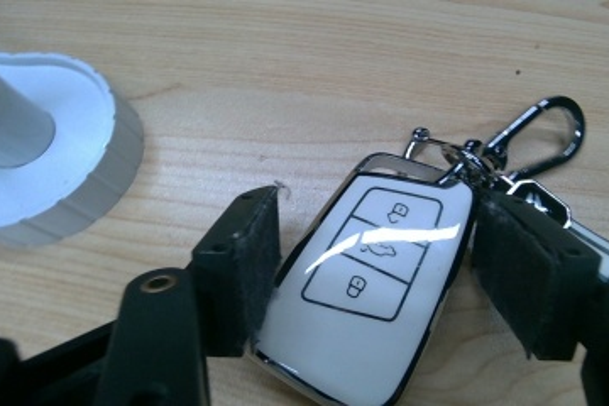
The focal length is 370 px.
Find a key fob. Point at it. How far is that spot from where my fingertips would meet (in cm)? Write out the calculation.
Where the fingertips would meet: pixel (376, 224), depth ≈ 11.2 cm
Key fob: pixel (369, 269), depth ≈ 8.8 cm
Forward = object depth − fingertip depth = 8.8 − 11.2 = -2.4 cm
Right of the fingertips ≈ -0.4 cm
Down from the fingertips ≈ 1.0 cm
Straight-line distance = √(forward² + right² + down²) = √((-2.4)² + (-0.4)² + 1.0²) = 2.6 cm
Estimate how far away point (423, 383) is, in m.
0.10
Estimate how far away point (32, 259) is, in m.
0.11
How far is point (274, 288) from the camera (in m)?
0.08
